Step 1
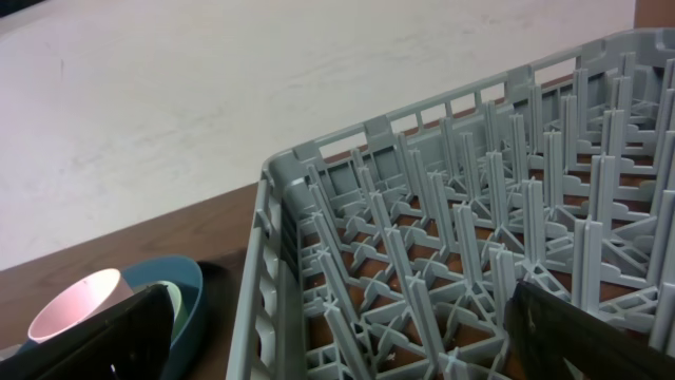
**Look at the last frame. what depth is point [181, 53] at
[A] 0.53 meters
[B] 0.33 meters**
A

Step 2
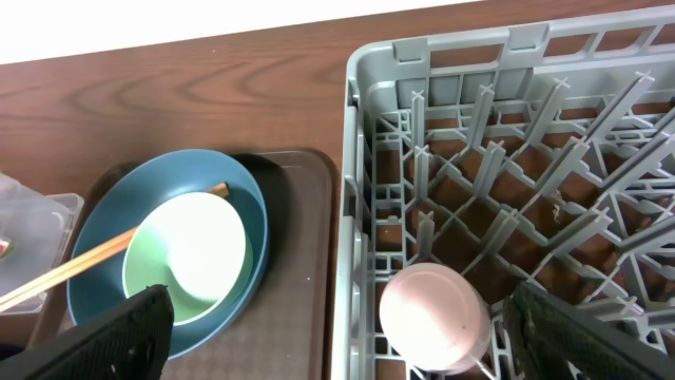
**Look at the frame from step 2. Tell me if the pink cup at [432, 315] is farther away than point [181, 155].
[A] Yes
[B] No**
B

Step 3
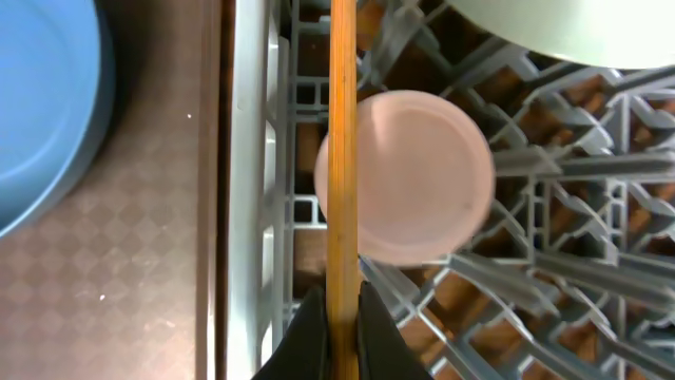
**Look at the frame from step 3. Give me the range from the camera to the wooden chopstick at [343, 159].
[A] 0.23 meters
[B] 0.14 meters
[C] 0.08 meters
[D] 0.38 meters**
C

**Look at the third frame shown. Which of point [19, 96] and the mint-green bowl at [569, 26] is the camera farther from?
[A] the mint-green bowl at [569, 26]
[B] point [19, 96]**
B

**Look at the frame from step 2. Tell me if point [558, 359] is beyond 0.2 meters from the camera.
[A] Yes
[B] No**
B

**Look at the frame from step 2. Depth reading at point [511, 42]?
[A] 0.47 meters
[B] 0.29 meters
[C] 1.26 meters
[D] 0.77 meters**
B

